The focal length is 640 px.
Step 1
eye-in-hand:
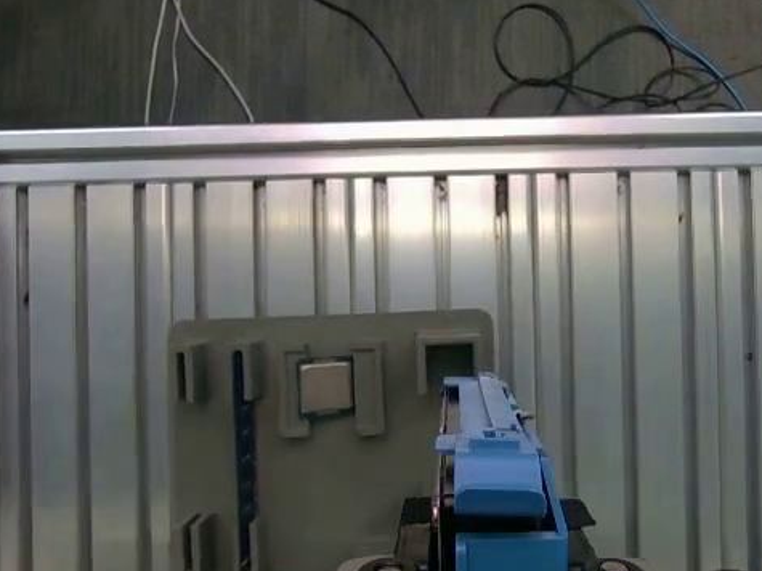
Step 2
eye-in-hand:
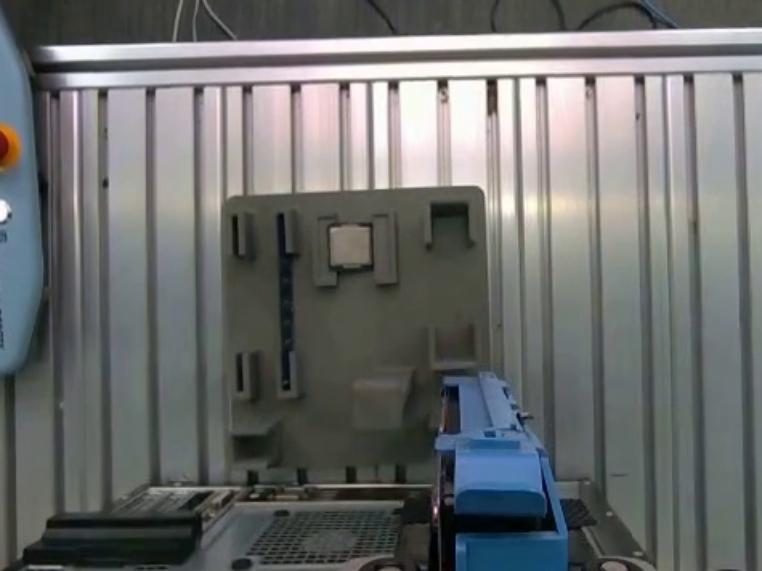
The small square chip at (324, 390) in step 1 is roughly 33 millimetres across.
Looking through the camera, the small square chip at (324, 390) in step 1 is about 399 millimetres away.
